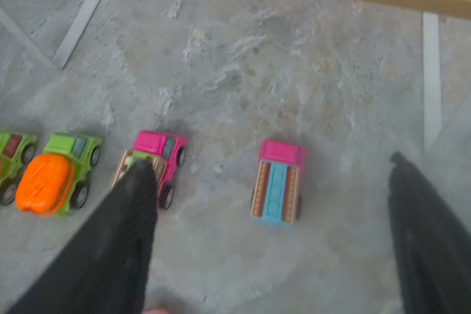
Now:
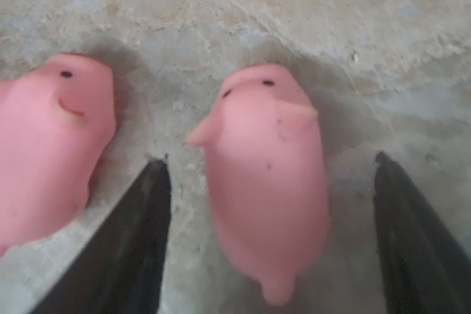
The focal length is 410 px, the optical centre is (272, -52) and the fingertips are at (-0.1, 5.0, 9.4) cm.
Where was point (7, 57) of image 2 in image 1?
[1, 299]
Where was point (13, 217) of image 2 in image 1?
out of view
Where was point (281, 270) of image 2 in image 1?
out of view
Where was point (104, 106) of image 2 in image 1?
out of view
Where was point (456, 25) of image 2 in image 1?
[261, 278]
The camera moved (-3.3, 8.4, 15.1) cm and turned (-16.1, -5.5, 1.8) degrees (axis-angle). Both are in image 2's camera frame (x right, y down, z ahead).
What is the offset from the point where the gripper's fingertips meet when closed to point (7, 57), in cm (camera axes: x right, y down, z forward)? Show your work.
Same point in image 1: (1, 299)
Lens distortion: small
With the camera's turn undone = (1, 299) rotated by (16.1, 5.5, -1.8) degrees = (99, 129)
Parallax in x = 99 - 7 = 92 px
Pixels from centre = 99 - 272 = -173 px
Depth = (focal length * move right - pixels from centre * move ahead) / parallax = (410 * (-3.3) - (-173) * 15.1) / 92 = (-1353 - (-2612.3)) / 92 = 1259.3 / 92 = 13.7 cm
Right of the camera ~ -8.8 cm
Down from the camera ~ 3.4 cm
Offset = (right, down, depth) - fingertips = (-8.8, 3.4, 13.7) - (-0.1, 5.0, 9.4) = (-8.7, -1.6, 4.3) cm
Would closing now pinch that exact spot? no
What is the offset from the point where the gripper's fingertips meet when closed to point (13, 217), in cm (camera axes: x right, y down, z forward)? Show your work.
Same point in image 1: out of view, so can't triangulate
Depth by eye ~ 10.3 cm
Right of the camera ~ -6.5 cm
Down from the camera ~ 6.3 cm
Offset = (right, down, depth) - fingertips = (-6.5, 6.3, 10.3) - (-0.1, 5.0, 9.4) = (-6.4, 1.3, 0.9) cm
Would closing now pinch that exact spot? no
